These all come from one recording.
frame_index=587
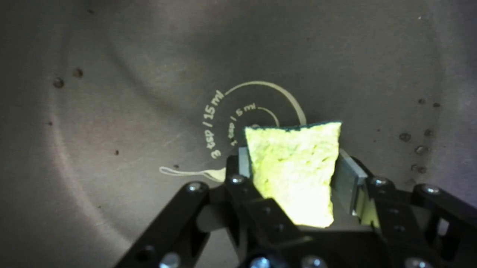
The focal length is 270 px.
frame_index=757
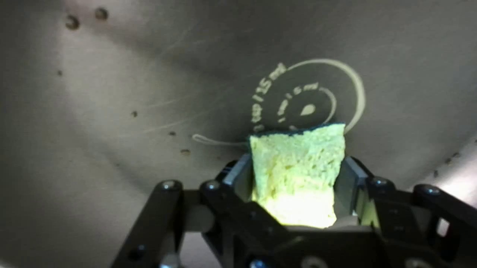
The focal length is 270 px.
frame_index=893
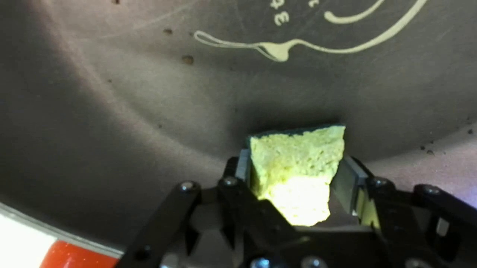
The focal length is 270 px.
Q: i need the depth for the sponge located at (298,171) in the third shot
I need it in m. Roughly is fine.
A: 0.15 m
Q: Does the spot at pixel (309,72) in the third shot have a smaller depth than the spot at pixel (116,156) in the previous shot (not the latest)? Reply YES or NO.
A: YES
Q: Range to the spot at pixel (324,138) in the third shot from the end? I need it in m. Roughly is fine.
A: 0.15 m
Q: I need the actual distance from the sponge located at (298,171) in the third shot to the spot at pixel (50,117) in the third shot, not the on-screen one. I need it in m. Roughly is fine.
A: 0.13 m
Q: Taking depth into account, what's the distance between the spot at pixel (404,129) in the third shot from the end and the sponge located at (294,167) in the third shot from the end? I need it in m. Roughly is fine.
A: 0.08 m
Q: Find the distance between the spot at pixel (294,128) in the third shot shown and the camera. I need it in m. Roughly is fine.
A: 0.15 m
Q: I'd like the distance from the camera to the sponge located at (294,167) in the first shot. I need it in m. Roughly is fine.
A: 0.15 m
